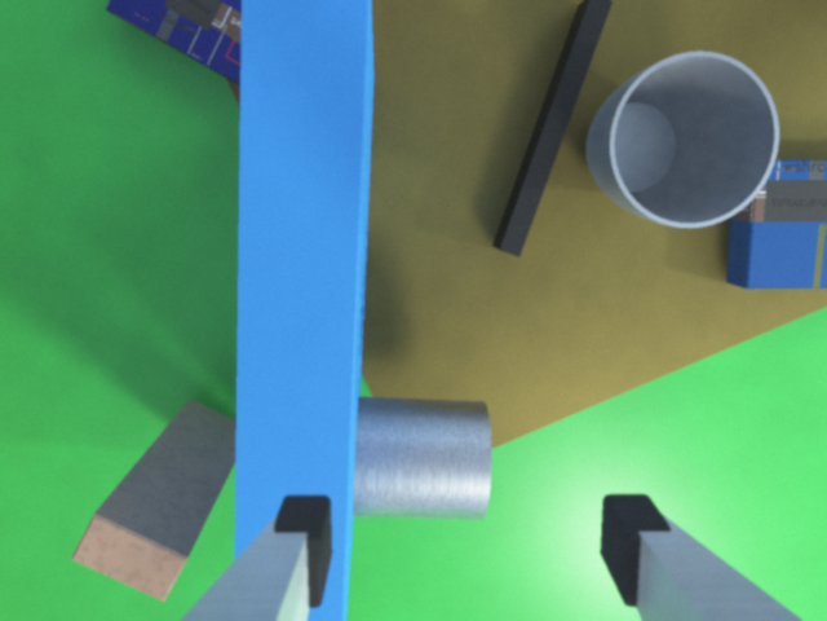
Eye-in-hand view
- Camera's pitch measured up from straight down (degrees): 11
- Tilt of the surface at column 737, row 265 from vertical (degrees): 0
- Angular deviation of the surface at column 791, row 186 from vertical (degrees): 90
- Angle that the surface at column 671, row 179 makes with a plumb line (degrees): 17
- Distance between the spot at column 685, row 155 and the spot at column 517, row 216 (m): 0.081
